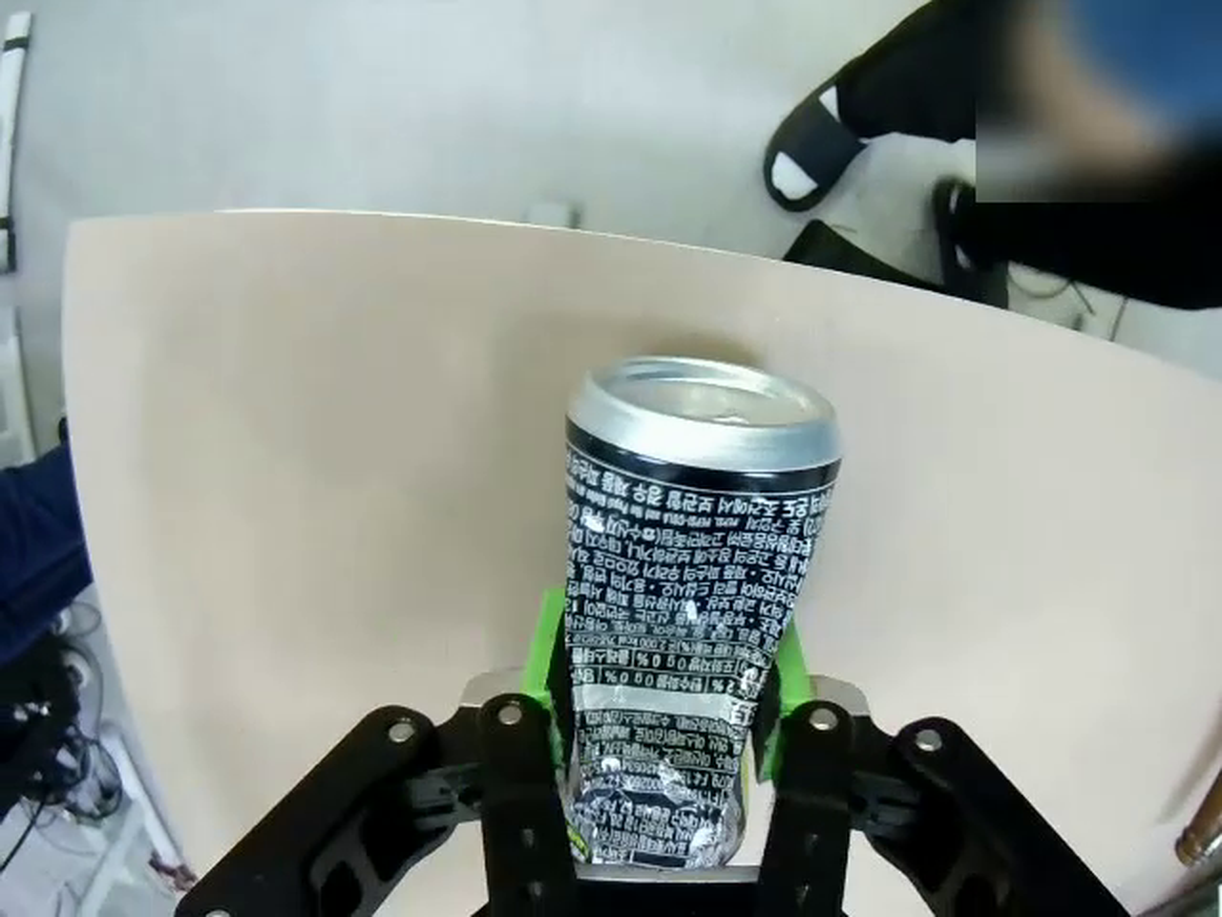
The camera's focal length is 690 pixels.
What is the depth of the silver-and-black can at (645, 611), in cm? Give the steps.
Actual size ≈ 3.9 cm
Endpoints: (565, 609), (791, 616)
Apparent size = √((791 − 565)² + (616 − 609)²) = 226 px
Distance from the camera = focal length × actual size / apparent size = 690 × 3.9 / 226 = 11.9 cm
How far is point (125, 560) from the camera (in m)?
0.144
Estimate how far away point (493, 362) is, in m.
0.132
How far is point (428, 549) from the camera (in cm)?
14.8
